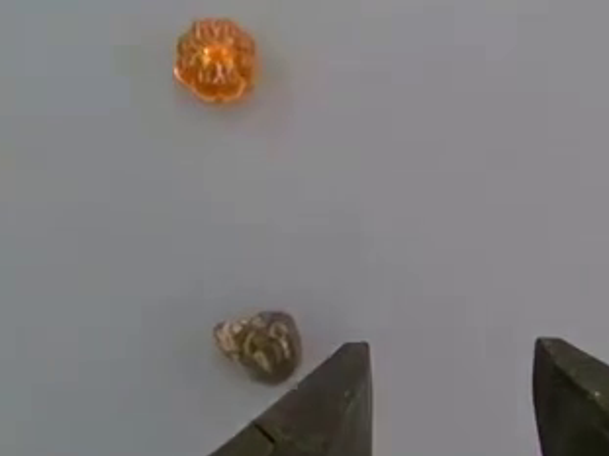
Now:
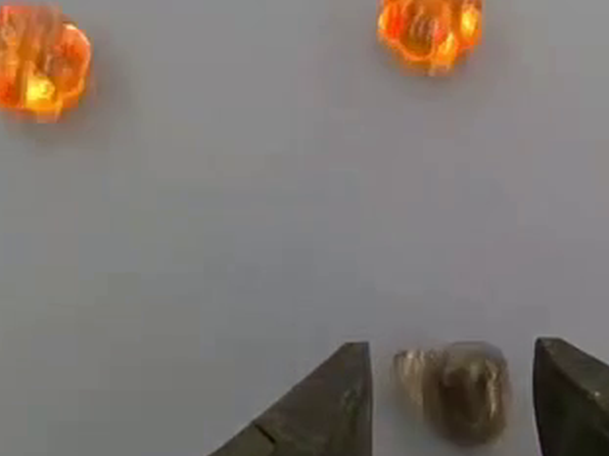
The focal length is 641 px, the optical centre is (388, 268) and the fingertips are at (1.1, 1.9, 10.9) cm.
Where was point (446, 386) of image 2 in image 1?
[252, 346]
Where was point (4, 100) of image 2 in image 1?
out of view
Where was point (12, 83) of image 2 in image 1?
out of view
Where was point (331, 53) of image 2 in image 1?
[141, 97]
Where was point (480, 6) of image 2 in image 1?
[254, 50]
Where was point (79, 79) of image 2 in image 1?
out of view
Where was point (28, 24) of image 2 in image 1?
out of view
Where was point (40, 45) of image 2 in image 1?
out of view
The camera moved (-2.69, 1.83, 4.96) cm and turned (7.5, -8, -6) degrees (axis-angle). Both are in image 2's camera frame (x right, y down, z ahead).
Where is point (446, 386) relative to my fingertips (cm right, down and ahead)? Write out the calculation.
Match in image 1: (252, 346)
Lens distortion: small
Corrected for the turn = (252, 346) rotated by (-7.5, 8, 6) degrees = (330, 420)
Disparity in x = 330 − 446 = -116 px
Pixels from centre = 330 − 388 = -58 px
Depth = (focal length × move right − pixels from centre × move ahead) ÷ disparity = (641 × (-2.69) − (-58) × 4.96) ÷ (-116) = (-1724.29 − (-287.68)) ÷ (-116) = -1436.61 ÷ (-116) = 12.4 cm
Right of the camera = (x − centre x) × depth ÷ focal length = (446 − 388) × 12.4 ÷ 641 = 1.1 cm
Down from the camera = (y − centre y) × depth ÷ focal length = (386 − 268) × 12.4 ÷ 641 = 2.3 cm
Offset = (right, down, depth) − fingertips = (1.1, 2.3, 12.4) − (1.1, 1.9, 10.9) = (0.0, 0.4, 1.5) cm
If I closed now, would that point be between the fingertips? maybe
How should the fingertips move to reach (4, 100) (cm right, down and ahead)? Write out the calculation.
Match in image 1: out of view, so can't triangulate
Depth ≈ 12.6 cm
Right of the camera = (x − centre x) × depth ÷ focal length = (4 − 388) × 12.6 ÷ 641 = -7.5 cm
Down from the camera = (y − centre y) × depth ÷ focal length = (100 − 268) × 12.6 ÷ 641 = -3.3 cm
Offset = (right, down, depth) − fingertips = (-7.5, -3.3, 12.6) − (1.1, 1.9, 10.9) = (-8.6, -5.2, 1.7) cm
If I closed now, would that point be between the fingertips? no
